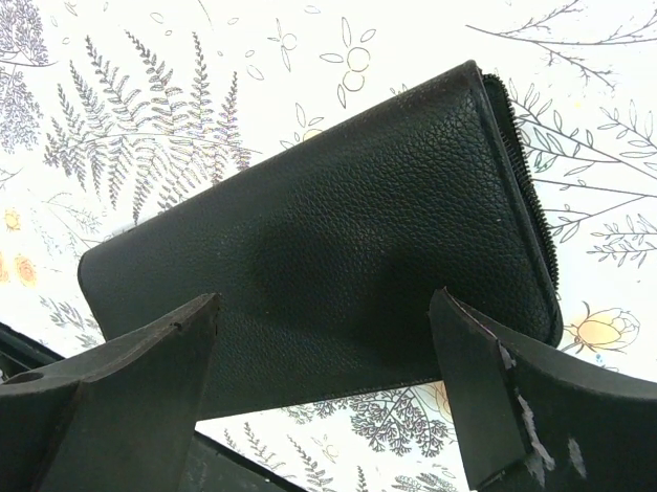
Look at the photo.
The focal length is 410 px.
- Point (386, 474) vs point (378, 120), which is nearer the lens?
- point (378, 120)
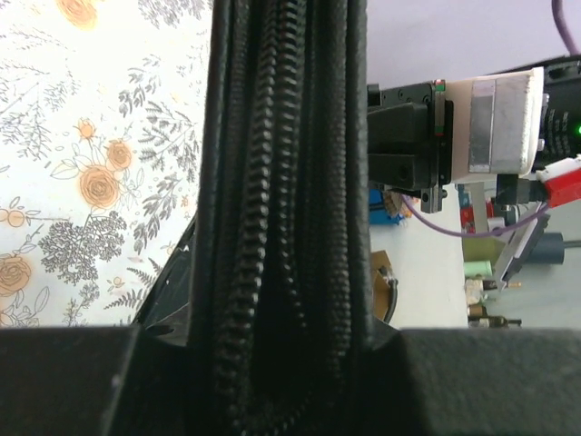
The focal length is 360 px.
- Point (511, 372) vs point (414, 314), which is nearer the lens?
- point (511, 372)
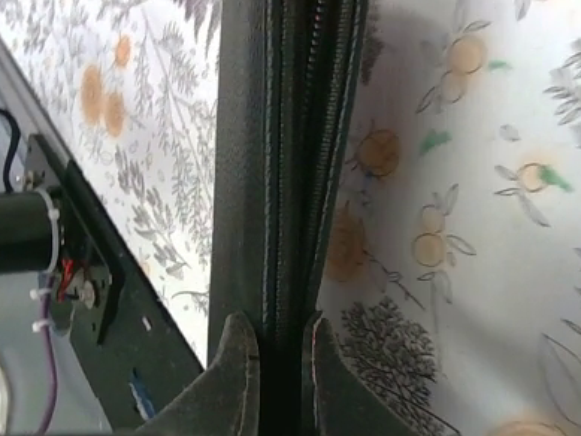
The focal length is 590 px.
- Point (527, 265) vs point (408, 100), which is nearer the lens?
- point (527, 265)
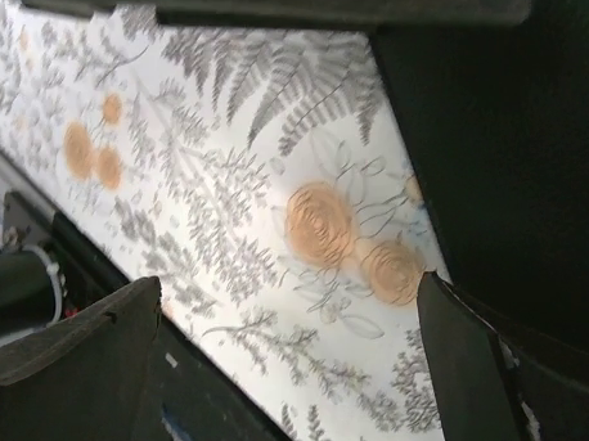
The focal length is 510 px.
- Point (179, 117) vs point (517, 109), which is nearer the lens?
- point (517, 109)
